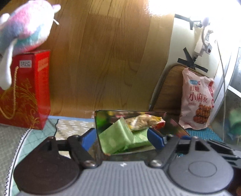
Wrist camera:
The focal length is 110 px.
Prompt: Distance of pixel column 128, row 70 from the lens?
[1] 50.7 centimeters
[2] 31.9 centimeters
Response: [2]

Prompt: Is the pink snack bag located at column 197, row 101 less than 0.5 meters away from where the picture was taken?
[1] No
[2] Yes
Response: [2]

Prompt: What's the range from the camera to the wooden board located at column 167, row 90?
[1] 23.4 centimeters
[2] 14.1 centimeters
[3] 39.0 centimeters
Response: [3]

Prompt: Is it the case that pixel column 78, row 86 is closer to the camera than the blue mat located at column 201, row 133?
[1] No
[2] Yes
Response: [2]

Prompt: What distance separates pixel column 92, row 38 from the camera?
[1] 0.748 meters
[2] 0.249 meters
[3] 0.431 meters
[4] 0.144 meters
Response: [2]

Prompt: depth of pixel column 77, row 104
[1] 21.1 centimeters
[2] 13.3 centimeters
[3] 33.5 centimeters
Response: [3]

